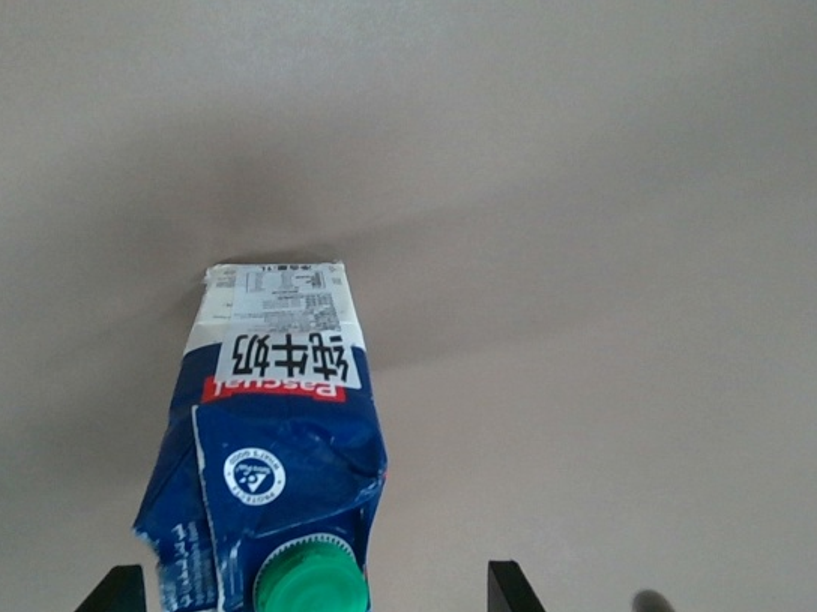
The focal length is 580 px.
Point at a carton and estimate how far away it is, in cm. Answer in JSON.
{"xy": [272, 501], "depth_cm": 16.1}
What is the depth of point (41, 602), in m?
0.41
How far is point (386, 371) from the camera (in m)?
0.36
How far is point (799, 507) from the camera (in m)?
0.47
